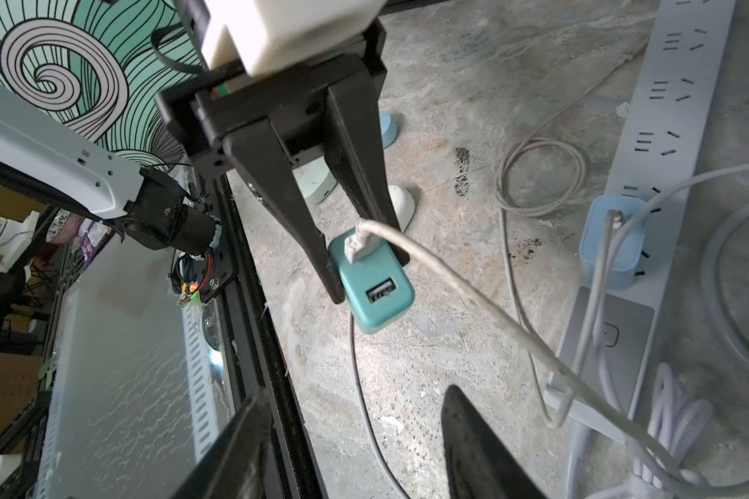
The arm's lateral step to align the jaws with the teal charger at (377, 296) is 12 mm to the right.
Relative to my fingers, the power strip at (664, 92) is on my right.
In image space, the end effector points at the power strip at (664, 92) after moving up.
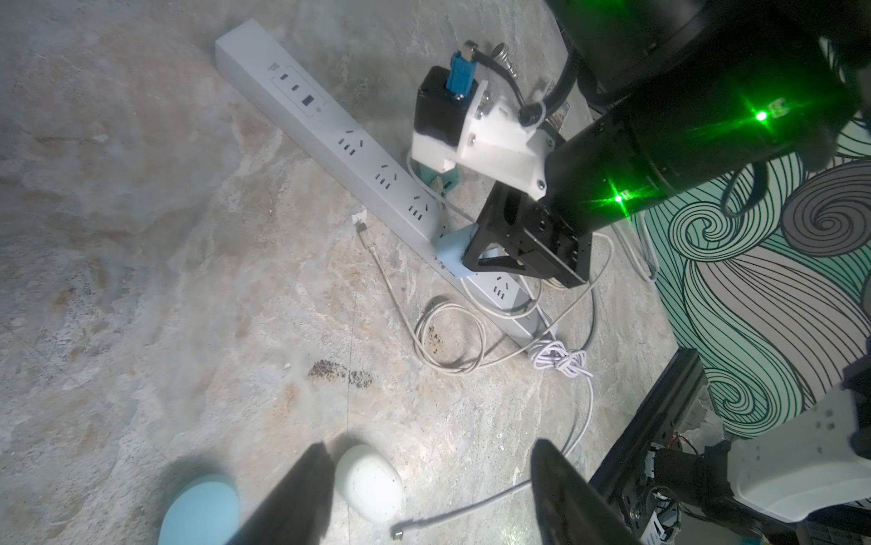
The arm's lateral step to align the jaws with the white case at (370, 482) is 47 mm to the left.
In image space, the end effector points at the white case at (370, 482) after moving down.
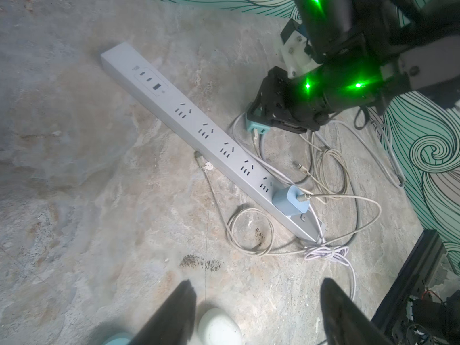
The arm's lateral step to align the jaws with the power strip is 73 mm to the left.
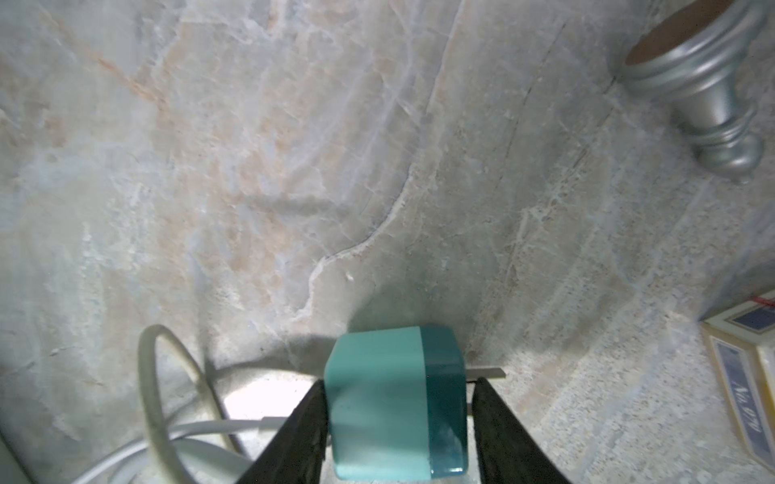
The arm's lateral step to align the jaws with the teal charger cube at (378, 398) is 6 mm to the left.
